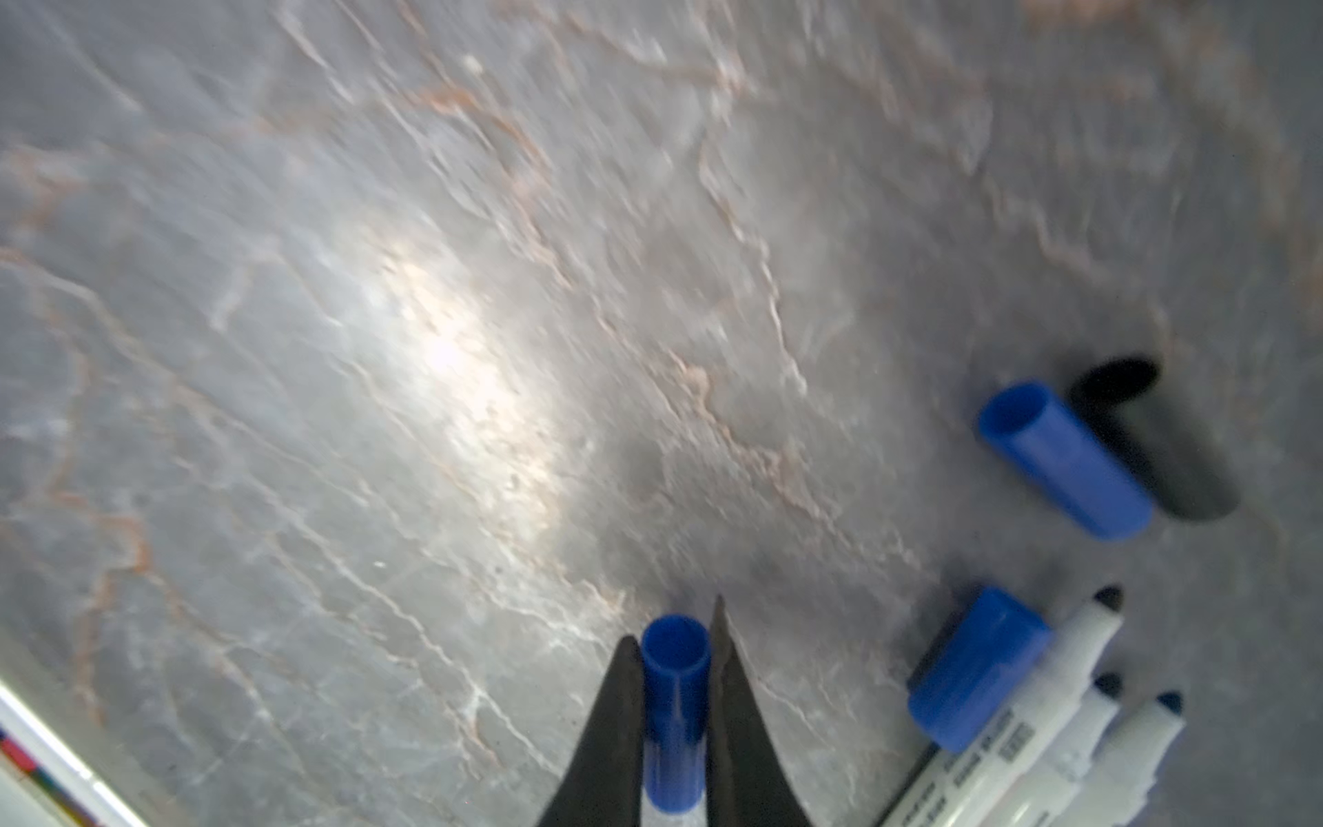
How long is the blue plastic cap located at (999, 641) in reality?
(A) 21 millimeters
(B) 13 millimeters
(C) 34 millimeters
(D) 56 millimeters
C
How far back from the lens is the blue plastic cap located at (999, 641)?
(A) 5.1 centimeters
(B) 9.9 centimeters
B
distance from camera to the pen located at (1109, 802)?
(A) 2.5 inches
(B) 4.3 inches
B
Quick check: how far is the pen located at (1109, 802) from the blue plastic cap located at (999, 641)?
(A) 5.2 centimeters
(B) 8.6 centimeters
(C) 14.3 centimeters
A
